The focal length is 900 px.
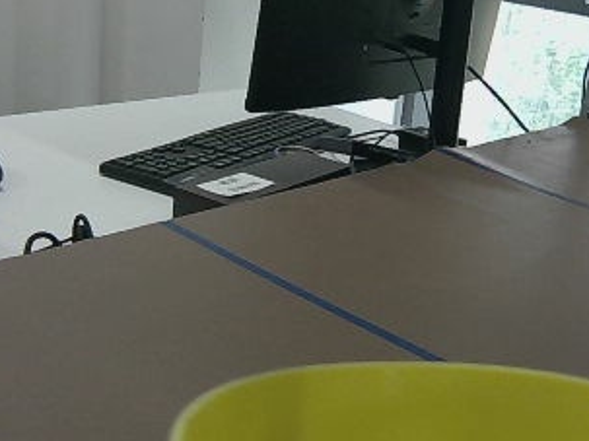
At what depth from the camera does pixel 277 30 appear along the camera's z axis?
0.984 metres

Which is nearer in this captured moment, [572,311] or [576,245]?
[572,311]

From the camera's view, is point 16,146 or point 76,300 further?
point 16,146

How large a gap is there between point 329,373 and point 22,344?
17.72 inches

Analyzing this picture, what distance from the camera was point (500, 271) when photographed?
2.420 feet

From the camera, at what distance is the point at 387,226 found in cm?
81.0

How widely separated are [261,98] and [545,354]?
1.650ft

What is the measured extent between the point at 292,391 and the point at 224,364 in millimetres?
422

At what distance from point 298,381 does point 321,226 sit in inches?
25.42

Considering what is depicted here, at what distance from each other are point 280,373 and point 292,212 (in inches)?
26.43

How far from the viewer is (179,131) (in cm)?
139.5

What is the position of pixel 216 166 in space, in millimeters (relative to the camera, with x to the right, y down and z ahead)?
(-102, -72, 1195)

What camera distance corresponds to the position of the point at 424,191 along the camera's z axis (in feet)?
2.968

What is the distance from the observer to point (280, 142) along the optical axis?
4.313 feet

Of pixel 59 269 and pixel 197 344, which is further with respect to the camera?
pixel 59 269

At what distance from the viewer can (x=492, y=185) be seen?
37.23 inches

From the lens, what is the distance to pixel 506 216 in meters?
0.859

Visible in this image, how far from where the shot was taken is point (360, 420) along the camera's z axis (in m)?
0.153

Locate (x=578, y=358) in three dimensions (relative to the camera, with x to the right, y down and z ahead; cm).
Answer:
(19.3, 9.4, 60.8)

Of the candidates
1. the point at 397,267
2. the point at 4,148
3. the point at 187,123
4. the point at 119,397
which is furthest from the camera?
the point at 187,123

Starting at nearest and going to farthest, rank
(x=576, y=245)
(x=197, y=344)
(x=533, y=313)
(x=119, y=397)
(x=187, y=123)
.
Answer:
(x=119, y=397) → (x=197, y=344) → (x=533, y=313) → (x=576, y=245) → (x=187, y=123)

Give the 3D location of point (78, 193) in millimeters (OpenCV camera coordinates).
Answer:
(-259, -34, 1106)
